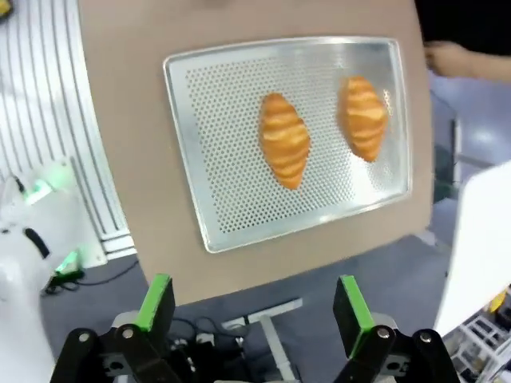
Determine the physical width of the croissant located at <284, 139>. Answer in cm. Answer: about 7.1 centimeters
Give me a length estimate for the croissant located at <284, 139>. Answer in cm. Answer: about 12.5 centimeters
